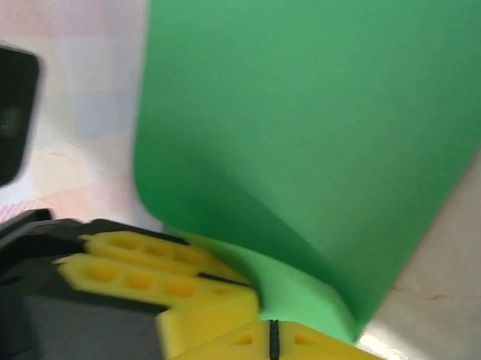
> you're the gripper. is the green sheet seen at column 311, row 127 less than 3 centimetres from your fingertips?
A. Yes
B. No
B
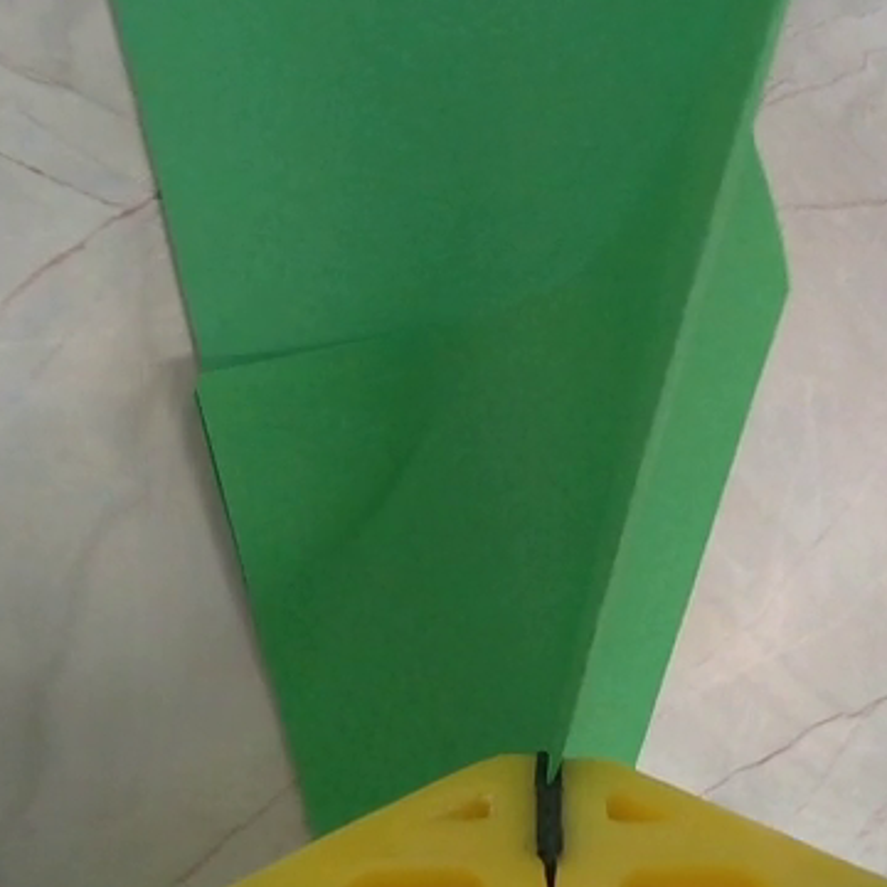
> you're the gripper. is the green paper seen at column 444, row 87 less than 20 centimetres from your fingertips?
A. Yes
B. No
A
